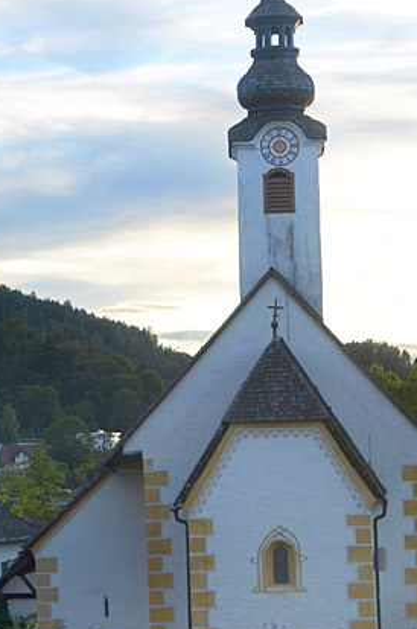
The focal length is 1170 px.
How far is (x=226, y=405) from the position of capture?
20.9 m

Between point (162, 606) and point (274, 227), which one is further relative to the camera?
point (274, 227)

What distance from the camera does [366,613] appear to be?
58.6 feet

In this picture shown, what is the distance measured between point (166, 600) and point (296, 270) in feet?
25.9

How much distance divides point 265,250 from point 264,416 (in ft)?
24.6

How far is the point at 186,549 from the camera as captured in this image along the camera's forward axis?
787 inches

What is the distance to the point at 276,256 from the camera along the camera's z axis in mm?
25025

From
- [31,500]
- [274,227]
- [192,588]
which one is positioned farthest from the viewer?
[31,500]

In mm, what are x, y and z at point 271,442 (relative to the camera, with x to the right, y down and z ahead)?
(984, 1982, 18255)

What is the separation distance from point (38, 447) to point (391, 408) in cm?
4574

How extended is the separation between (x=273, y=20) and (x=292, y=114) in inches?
113

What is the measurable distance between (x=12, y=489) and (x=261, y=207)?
39281 millimetres

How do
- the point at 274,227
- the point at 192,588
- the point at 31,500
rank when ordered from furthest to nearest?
the point at 31,500
the point at 274,227
the point at 192,588

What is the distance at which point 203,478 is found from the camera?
59.8ft

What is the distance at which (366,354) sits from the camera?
6229 cm

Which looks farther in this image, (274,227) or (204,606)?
(274,227)

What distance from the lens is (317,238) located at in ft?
82.6

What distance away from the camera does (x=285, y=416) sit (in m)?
18.1

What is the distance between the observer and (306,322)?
823 inches

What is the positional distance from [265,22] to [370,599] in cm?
1435

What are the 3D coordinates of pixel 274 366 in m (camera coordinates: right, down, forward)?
(1.07, 0.83, 18.89)

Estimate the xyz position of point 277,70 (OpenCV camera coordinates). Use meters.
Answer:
(1.52, -5.37, 25.59)

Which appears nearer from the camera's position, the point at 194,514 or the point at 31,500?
the point at 194,514
